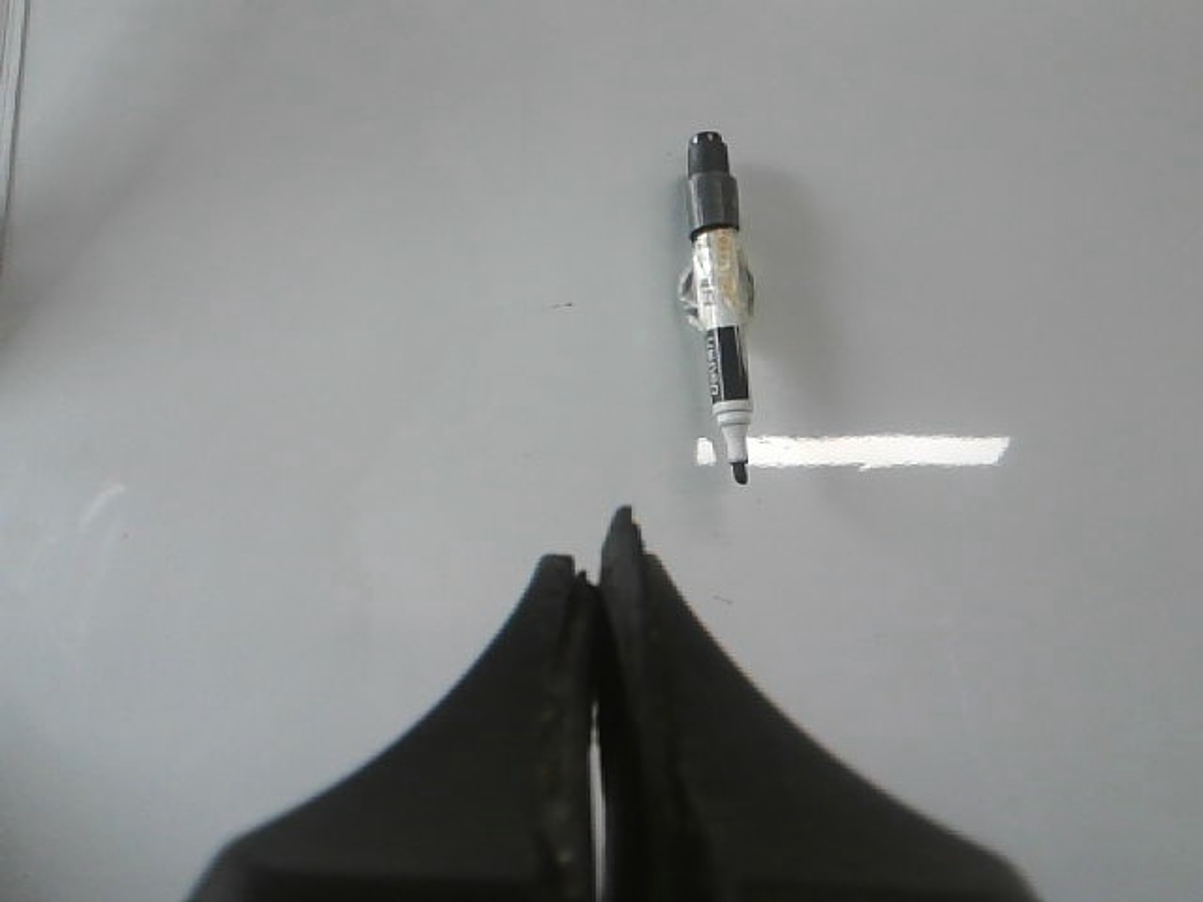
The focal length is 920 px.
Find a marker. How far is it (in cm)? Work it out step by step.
Position in the image: (717, 286)
Edge pixels: (718, 134), (718, 427)
Span in pixels = 427 - 134 = 293 px
Physical span ≈ 11.5 cm
Depth = focal length · physical span / span in pixels = 920 · 11.5 / 293 = 36.1 cm
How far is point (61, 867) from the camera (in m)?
0.347
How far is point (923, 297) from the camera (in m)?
0.368
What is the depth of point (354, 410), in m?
0.369
